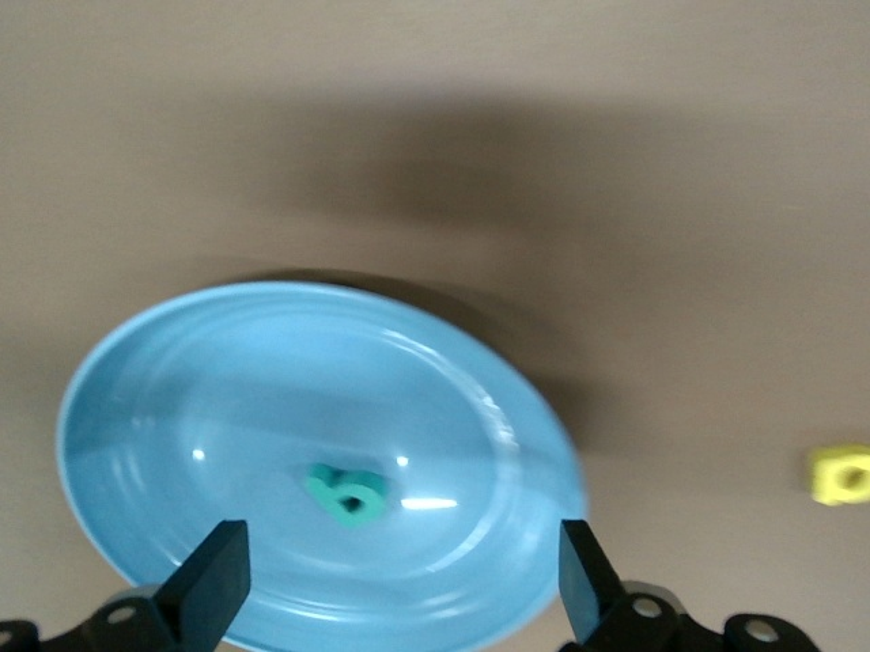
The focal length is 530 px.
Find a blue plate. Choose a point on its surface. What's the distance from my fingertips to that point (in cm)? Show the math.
Where the fingertips would meet: pixel (406, 530), depth ≈ 16.4 cm
Blue plate: pixel (204, 394), depth ≈ 20.1 cm
Forward = object depth − fingertip depth = 20.1 − 16.4 = 3.7 cm
Right of the fingertips ≈ -7.9 cm
Down from the fingertips ≈ -3.8 cm
Straight-line distance = √(forward² + right² + down²) = √(3.7² + (-7.9)² + (-3.8)²) = 9.5 cm
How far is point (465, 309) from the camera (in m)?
0.183
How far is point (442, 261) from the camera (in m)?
0.175
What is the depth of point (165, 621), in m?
0.103
